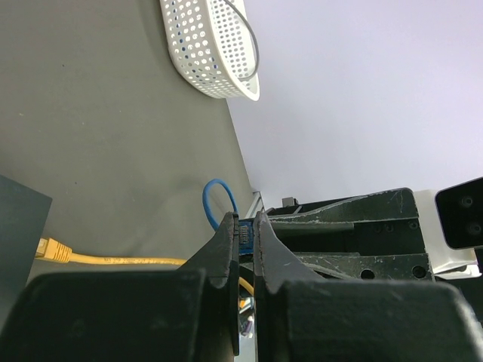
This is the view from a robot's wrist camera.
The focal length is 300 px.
Measured at the fingertips, my distance to the white basket at (208,37) is 13.3 in.
